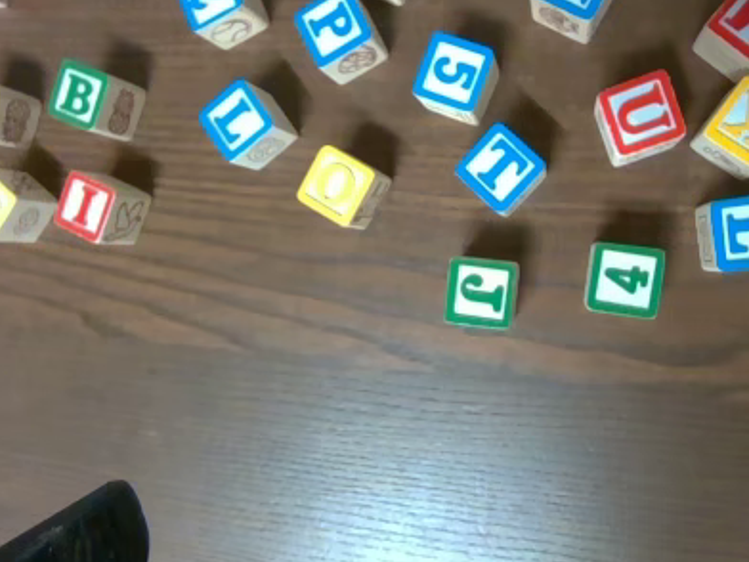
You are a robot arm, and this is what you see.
Which way in the image should the wooden cube located at (8, 207) be dragged so it ends up nearer the yellow cube located at (746, 134), right or left?
Right.
An arrow in the image starts at the yellow cube located at (746, 134) and ends at the green-lettered block located at (623, 293). Ignoring vertical movement, which way does it point, left or right?
Left.
Moving rightward in the image from the green-lettered block located at (623, 293), is the gripper heading away from or toward the wooden cube located at (8, 207)?
Away from.
